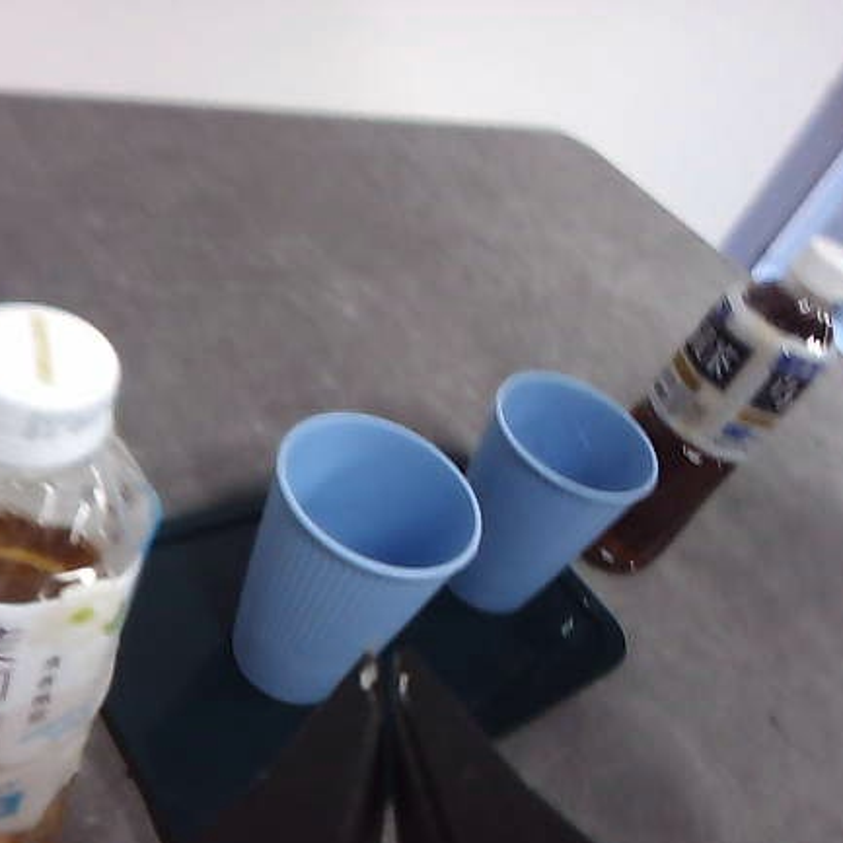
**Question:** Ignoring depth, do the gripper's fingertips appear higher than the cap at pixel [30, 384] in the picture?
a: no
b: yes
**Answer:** a

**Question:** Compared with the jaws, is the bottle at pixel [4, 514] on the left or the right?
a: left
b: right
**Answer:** a

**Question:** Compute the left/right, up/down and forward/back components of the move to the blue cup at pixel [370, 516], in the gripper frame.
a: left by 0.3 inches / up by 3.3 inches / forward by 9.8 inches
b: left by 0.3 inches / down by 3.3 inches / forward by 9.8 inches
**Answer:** b

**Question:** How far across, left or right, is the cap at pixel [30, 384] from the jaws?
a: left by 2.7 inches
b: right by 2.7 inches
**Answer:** a

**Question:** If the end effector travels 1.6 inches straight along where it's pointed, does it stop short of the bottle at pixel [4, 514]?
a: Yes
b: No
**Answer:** a

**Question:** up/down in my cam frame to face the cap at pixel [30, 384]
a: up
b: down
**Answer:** a

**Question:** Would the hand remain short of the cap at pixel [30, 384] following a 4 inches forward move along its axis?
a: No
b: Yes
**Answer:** a

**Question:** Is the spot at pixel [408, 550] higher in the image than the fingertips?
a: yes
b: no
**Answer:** a

